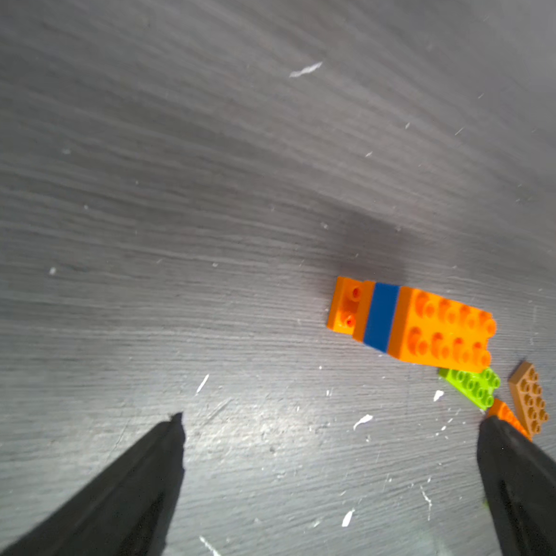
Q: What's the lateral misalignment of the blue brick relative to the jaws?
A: 0.029 metres to the right.
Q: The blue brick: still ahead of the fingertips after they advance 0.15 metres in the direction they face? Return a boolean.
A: false
